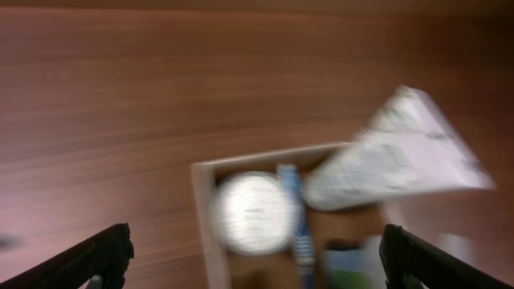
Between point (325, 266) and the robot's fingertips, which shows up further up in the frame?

In the frame, the robot's fingertips appear further up.

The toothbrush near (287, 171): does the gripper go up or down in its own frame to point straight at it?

The gripper should go down.

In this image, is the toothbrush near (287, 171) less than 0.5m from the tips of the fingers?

Yep.

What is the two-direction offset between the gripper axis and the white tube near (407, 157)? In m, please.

You'd move 0.114m to the right and 0.023m down.

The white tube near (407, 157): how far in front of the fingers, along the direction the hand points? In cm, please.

About 10.2cm.

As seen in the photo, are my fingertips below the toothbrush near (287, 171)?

Yep.

